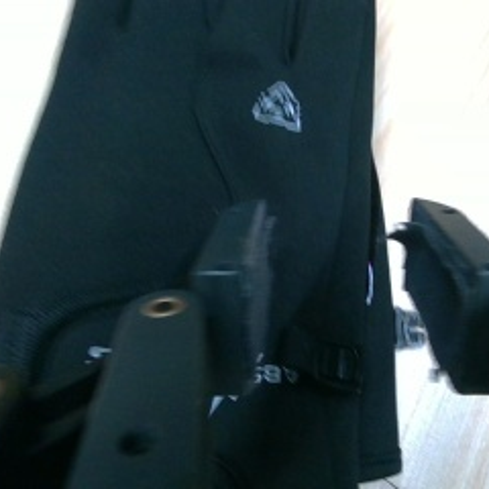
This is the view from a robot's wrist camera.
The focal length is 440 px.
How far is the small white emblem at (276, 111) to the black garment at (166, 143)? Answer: About 3.9 cm apart.
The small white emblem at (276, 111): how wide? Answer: Something like 1.5 cm.
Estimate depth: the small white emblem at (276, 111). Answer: I'd say 15.2 cm.
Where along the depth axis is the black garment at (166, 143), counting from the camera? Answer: Somewhere near 14.6 cm.
